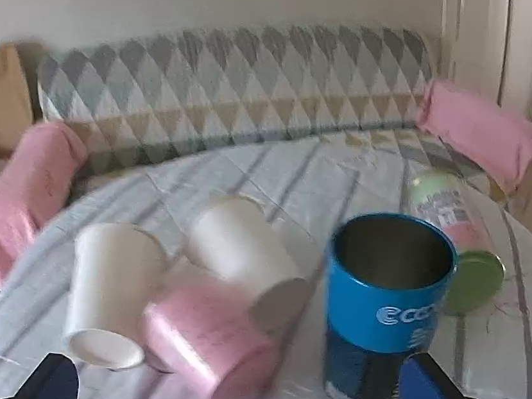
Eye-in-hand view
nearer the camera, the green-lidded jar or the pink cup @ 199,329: the pink cup
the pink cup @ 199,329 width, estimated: 0.057 meters
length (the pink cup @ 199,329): 0.084 meters
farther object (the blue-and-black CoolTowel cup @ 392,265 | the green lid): the green lid
